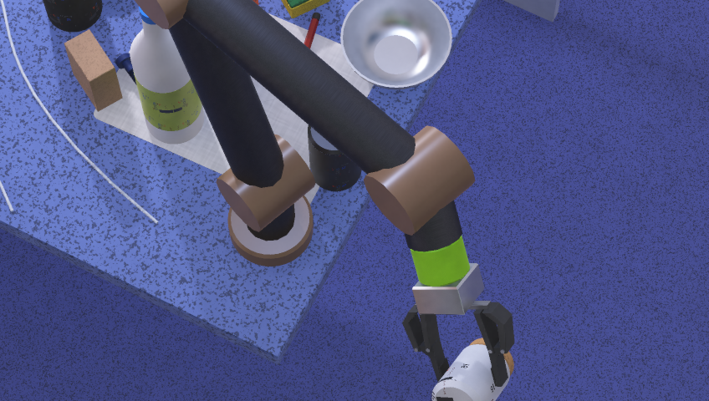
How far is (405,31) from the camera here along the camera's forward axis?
8.749 ft

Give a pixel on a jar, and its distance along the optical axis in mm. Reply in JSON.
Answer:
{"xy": [471, 376], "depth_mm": 2231}

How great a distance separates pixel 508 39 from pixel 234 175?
1.06 meters

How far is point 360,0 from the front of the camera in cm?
263.2

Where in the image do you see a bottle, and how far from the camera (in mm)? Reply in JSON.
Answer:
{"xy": [165, 85], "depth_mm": 2455}

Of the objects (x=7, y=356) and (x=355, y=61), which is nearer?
(x=355, y=61)

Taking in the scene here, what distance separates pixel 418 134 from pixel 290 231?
399 millimetres

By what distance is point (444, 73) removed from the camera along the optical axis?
3.33 metres

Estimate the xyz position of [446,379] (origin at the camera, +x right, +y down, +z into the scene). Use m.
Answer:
(0.100, 0.197, 2.230)

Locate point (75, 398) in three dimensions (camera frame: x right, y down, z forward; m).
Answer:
(-0.428, 0.303, 3.115)

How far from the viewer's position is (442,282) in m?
2.19

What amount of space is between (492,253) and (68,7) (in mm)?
895

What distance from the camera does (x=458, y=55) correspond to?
10.957 feet

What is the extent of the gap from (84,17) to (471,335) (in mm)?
860

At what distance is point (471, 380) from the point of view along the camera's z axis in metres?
2.23

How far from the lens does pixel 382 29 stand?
104.98 inches

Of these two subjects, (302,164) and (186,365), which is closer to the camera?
(302,164)

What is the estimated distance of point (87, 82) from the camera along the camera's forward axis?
256.8cm

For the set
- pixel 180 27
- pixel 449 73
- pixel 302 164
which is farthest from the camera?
pixel 449 73
